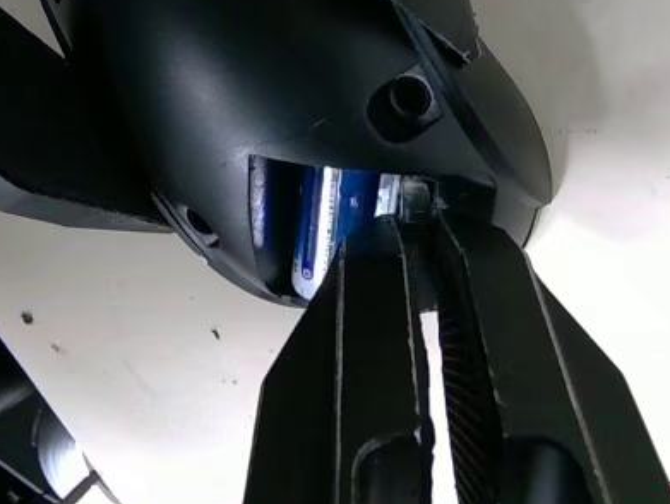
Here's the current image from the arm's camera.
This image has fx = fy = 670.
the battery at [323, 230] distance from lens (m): 0.103
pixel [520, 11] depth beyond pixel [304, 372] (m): 0.030
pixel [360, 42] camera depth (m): 0.081
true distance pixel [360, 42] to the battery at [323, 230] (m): 0.032
